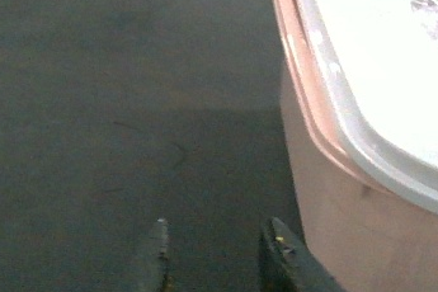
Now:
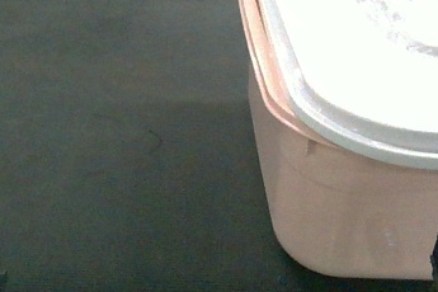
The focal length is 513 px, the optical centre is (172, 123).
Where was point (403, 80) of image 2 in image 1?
out of view
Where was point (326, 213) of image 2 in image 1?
[377, 261]
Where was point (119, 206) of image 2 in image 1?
[140, 230]
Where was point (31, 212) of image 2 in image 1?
[44, 235]
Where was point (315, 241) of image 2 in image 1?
[361, 288]
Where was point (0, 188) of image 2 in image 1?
[12, 206]
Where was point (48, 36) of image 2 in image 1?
[66, 31]
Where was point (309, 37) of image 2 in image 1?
[360, 56]
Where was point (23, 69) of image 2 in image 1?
[39, 68]
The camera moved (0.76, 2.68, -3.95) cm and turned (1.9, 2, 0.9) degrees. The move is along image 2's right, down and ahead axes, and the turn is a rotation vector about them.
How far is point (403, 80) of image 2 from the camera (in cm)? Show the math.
Same point in image 1: out of view, so can't triangulate
Estimated depth ≈ 29.5 cm
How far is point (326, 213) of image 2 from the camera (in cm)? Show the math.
Same point in image 1: (377, 261)
Lens distortion: small
Without the rotation = (377, 261) rotated by (-1.9, -2, -0.9) degrees = (361, 274)
Shift in y = 274 - 213 = 61 px
Pixels from centre = 274 - 123 = 151 px
Depth = (focal length · move down - pixels from centre · move ahead) / shift = (513 · 2.68 - 151 · (-3.95)) / 61 = (1374.84 - (-596.45)) / 61 = 1971.29 / 61 = 32.3 cm
